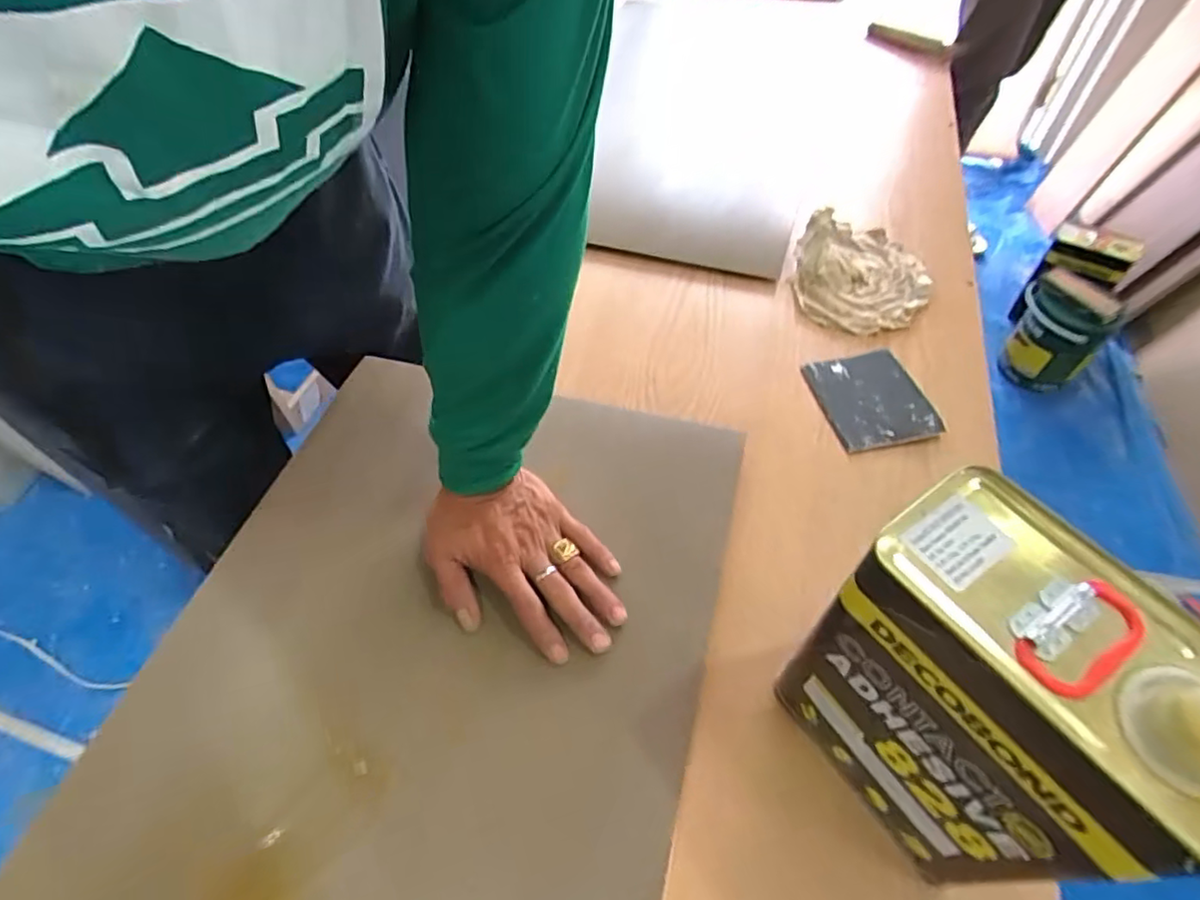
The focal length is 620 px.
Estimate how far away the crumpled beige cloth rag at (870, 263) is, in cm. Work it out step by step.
Endpoints: (794, 247), (928, 303)
Physical size: about 17.4 cm
Apparent size = sqrt((928 - 794)^2 + (303 - 247)^2) = 145 px
Distance = focal length * physical size / apparent size = 620 * 17.4 / 145 = 74.4 cm
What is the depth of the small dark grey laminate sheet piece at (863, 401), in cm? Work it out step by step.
Endpoints: (801, 368), (944, 430)
Physical size: about 16.3 cm
Apparent size = sqrt((944 - 801)^2 + (430 - 368)^2) = 156 px
Distance = focal length * physical size / apparent size = 620 * 16.3 / 156 = 64.8 cm
